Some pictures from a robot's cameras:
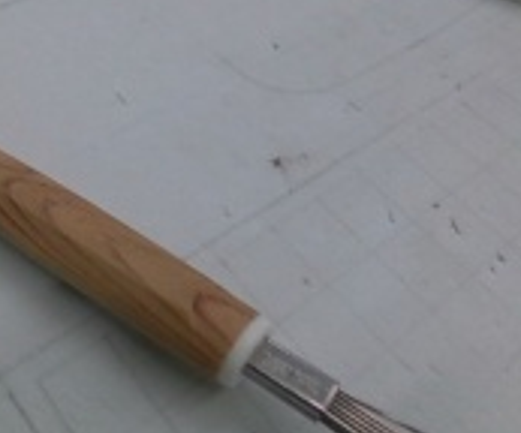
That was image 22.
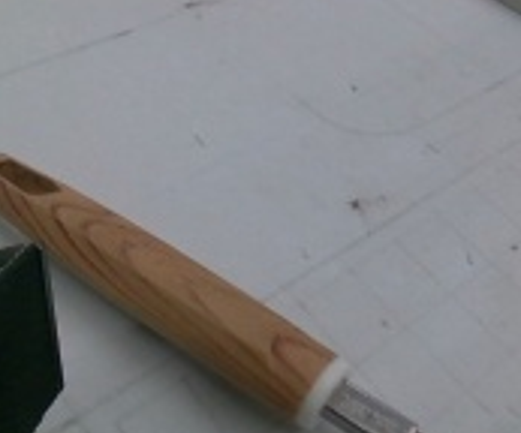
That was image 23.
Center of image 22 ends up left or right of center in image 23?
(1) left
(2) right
2
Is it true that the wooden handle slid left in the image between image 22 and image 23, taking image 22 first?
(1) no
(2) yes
1
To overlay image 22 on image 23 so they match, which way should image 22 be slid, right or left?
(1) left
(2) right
2
